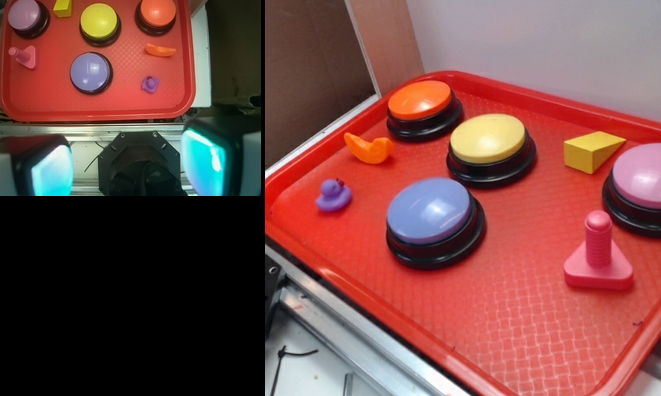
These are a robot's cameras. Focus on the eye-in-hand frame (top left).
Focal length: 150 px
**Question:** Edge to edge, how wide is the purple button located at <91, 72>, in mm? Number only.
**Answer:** 81

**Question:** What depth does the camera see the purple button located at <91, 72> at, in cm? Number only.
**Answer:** 28.3

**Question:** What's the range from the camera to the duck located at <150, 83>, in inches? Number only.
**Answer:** 11.2

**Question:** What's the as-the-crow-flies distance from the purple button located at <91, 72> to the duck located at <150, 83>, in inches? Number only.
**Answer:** 4.6

